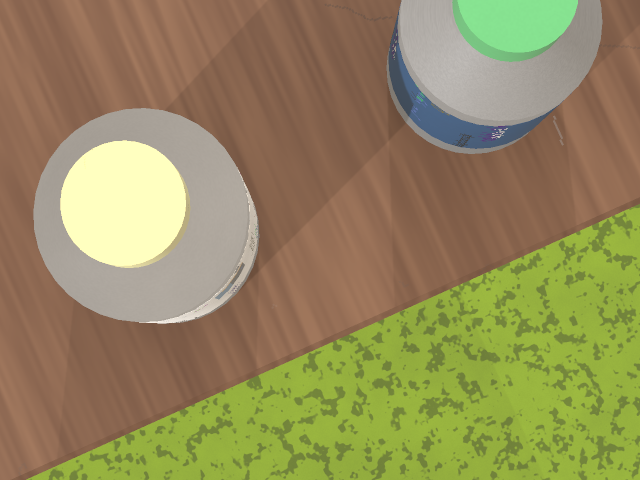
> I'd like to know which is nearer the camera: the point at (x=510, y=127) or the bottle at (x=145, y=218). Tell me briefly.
The bottle at (x=145, y=218), by the look of it.
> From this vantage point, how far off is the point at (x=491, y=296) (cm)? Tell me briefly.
It's about 116.5 centimetres away.
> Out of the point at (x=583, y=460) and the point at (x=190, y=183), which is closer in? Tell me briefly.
The closer one is the point at (x=190, y=183).
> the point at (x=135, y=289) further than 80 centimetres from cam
No
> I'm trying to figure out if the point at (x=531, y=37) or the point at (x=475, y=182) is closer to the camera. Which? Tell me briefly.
The point at (x=531, y=37) is nearer the lens.
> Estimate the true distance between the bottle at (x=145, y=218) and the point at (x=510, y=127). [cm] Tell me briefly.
About 11.5 centimetres, straight-line.
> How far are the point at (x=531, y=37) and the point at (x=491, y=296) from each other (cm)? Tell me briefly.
Around 79.3 centimetres, point to point.
